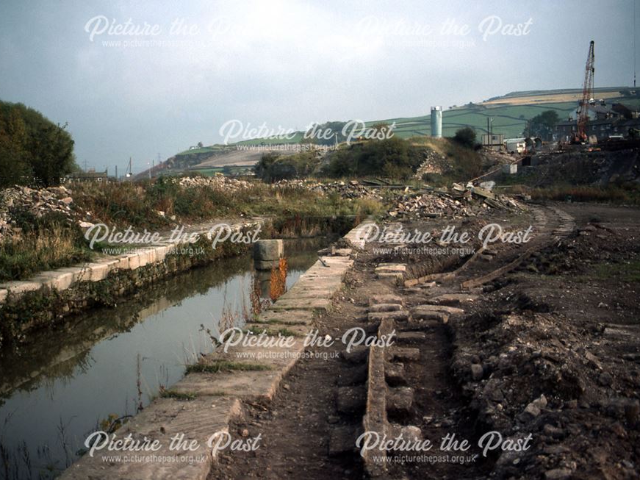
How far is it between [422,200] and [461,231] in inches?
315

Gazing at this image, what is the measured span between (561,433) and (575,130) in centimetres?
6964

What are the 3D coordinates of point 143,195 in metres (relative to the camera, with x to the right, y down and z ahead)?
(-5.00, -1.27, 15.52)

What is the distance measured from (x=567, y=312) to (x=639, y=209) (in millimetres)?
15712

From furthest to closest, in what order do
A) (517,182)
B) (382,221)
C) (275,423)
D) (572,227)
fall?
(517,182), (382,221), (572,227), (275,423)

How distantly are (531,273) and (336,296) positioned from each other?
2778 mm

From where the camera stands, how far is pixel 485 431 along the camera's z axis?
136 inches

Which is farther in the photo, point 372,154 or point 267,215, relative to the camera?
point 372,154

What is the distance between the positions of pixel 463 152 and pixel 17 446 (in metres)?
40.3

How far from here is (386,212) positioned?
19.2 m

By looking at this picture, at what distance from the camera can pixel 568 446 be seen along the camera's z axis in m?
2.74

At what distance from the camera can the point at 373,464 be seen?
3053mm

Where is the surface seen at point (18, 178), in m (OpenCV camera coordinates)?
(-8.42, -1.72, 15.20)

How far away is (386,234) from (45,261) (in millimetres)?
8232

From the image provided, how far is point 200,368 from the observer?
4657 mm

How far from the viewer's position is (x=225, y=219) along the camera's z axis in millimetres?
17507

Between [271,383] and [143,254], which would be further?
[143,254]

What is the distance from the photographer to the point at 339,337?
19.2 ft

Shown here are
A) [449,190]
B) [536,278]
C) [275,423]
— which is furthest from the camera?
[449,190]

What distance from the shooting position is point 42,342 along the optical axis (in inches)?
287

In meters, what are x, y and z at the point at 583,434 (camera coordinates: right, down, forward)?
(1.33, 0.98, 2.81)

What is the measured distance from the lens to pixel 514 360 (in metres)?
4.03

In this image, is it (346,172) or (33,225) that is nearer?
(33,225)
